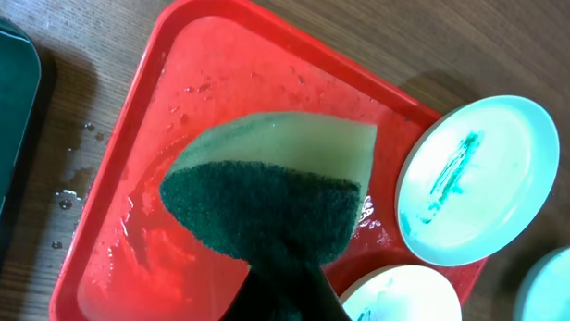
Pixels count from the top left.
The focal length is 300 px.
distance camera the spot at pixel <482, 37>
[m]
0.294 metres
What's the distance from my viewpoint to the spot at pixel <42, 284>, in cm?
23.0 centimetres
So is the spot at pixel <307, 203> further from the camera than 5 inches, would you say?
No
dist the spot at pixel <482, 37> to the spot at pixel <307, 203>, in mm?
323 millimetres
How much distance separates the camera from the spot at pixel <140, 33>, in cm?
21.4 centimetres
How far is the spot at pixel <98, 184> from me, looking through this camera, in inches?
8.5 inches
